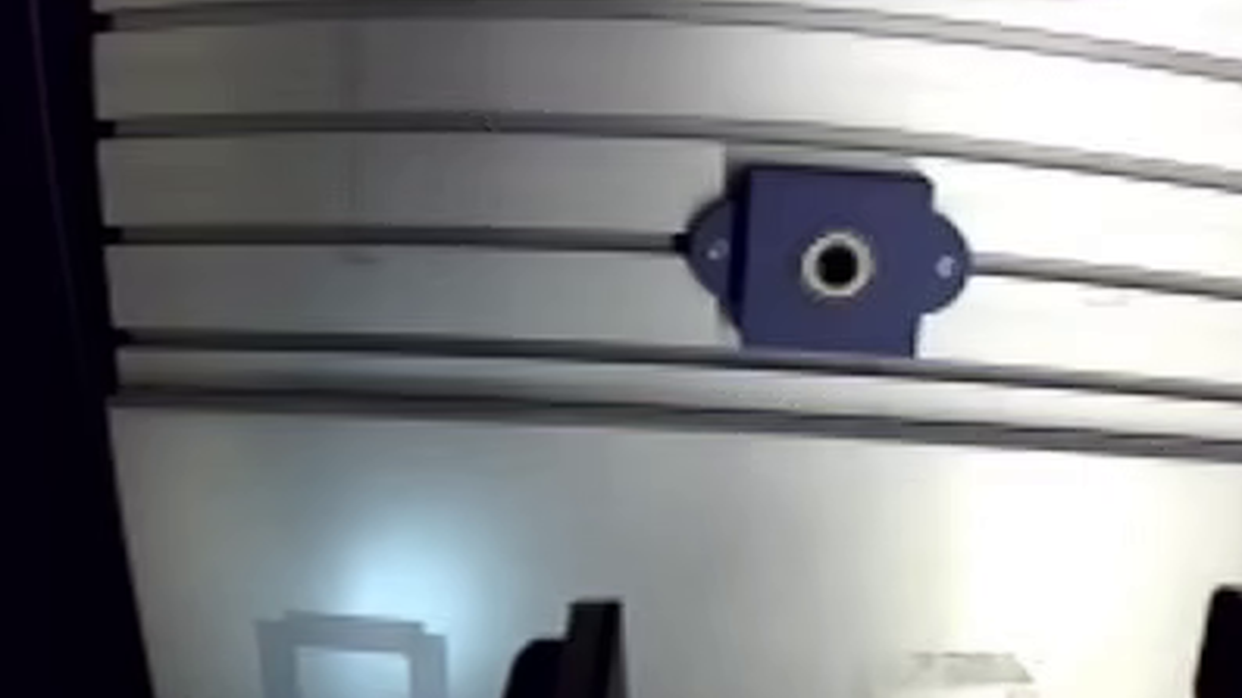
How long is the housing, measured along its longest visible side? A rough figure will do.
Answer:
12 cm.
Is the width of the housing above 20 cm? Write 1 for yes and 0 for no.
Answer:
0
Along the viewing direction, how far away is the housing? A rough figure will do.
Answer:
48 cm.
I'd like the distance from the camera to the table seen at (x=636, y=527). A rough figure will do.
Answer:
55 cm.
